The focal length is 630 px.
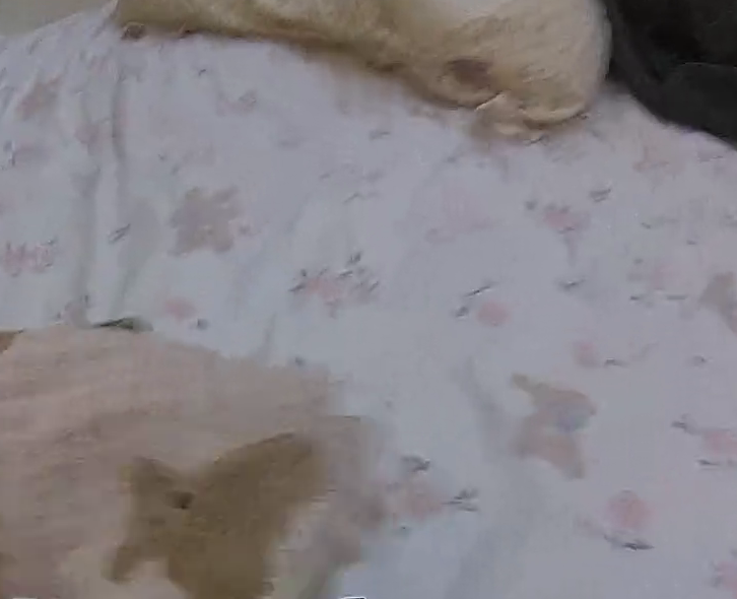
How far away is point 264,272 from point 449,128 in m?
0.247

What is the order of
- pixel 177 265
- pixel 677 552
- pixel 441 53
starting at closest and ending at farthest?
pixel 677 552 < pixel 177 265 < pixel 441 53

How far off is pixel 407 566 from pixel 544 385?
0.141m

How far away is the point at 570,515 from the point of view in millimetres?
302

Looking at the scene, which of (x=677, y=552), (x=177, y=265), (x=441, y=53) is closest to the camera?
(x=677, y=552)

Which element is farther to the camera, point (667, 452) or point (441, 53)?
point (441, 53)

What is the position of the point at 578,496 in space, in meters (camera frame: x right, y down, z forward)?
(0.116, 0.096, 0.309)

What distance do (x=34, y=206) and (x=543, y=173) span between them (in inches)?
16.45

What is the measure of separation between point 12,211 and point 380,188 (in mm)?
294

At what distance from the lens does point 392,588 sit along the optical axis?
263 millimetres

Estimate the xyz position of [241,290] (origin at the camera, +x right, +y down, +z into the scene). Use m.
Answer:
(-0.079, -0.006, 0.387)

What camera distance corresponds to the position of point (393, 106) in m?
0.569

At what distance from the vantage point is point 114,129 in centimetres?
54.0

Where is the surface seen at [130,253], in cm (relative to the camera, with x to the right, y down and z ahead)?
(-16.2, -3.6, 41.2)

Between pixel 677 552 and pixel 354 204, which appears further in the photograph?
pixel 354 204

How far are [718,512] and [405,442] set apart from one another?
19.4 cm

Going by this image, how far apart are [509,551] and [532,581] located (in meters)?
0.019

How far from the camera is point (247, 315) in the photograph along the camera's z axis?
37.3 centimetres

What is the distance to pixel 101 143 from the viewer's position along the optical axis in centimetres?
52.1

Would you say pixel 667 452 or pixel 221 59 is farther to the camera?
pixel 221 59

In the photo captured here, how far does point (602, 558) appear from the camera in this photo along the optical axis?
0.936 feet

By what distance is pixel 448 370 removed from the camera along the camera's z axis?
358 millimetres

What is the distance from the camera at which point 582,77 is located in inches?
21.96
